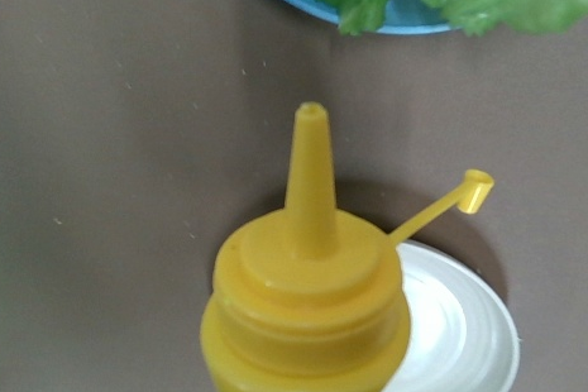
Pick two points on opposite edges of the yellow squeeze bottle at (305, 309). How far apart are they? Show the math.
Physical span ≈ 4.0 cm
Endpoints: (217, 264), (401, 359)
Span in pixels = √((401 − 217)² + (359 − 264)²) = 207 px
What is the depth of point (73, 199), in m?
0.31
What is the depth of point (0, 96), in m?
0.28
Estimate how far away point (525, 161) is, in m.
0.27
